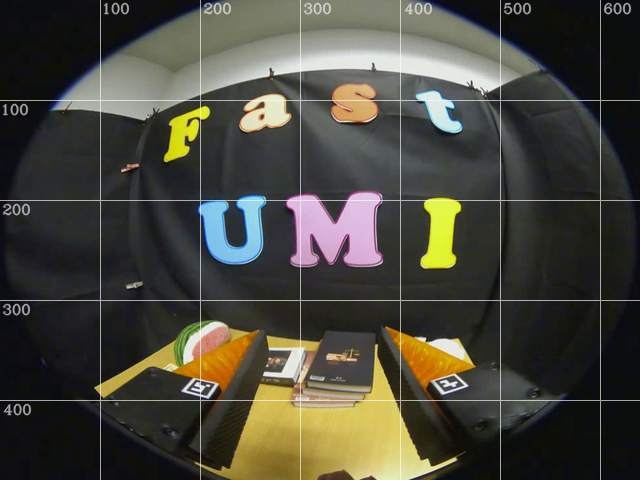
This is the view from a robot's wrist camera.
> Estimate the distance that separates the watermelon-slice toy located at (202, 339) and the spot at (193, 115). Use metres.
1.259
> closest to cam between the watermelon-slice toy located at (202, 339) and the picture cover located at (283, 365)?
picture cover
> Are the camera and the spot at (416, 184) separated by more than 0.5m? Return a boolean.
true
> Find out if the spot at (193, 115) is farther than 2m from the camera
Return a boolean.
false
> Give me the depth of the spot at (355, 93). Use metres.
0.779
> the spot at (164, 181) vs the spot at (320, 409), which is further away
spot at (164, 181)
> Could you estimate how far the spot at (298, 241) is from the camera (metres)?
0.875
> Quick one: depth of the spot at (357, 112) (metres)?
0.796
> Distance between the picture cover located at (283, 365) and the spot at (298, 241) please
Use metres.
0.535
